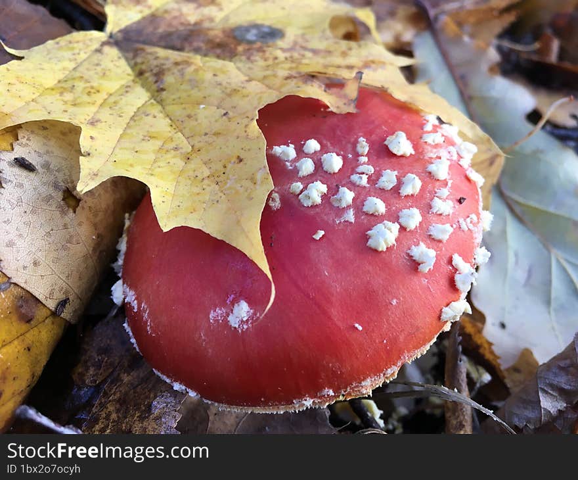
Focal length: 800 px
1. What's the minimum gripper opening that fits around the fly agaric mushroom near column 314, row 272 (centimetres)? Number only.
8.8
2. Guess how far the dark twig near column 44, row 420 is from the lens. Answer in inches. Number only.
7.2
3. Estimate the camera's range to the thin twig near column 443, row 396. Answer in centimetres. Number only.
20.3
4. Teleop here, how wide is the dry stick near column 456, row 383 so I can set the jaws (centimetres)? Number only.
0.6
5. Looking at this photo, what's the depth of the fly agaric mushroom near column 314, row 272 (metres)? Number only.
0.178
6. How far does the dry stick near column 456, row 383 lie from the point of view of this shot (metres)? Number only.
0.218
